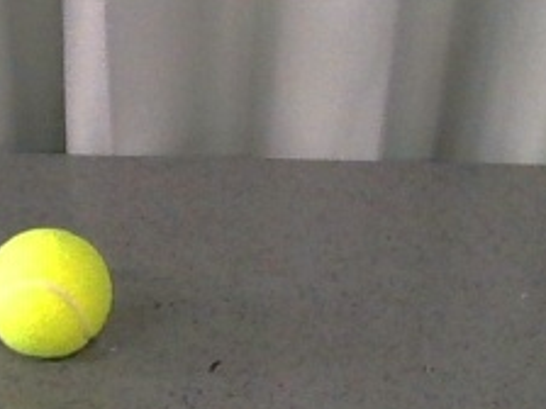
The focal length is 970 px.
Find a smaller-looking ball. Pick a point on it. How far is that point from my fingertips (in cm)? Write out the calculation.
Where the fingertips would meet: at (250, 397), depth ≈ 10.0 cm
Smaller-looking ball: at (49, 290), depth ≈ 49.0 cm
Forward = object depth - fingertip depth = 49.0 - 10.0 = 39.0 cm
Right of the fingertips ≈ -7.0 cm
Down from the fingertips ≈ 3.4 cm
Distance = √(forward² + right² + down²) = √(39.0² + (-7.0)² + 3.4²) = 39.8 cm
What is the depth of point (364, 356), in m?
0.530
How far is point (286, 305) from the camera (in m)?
0.568
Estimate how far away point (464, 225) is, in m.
0.647
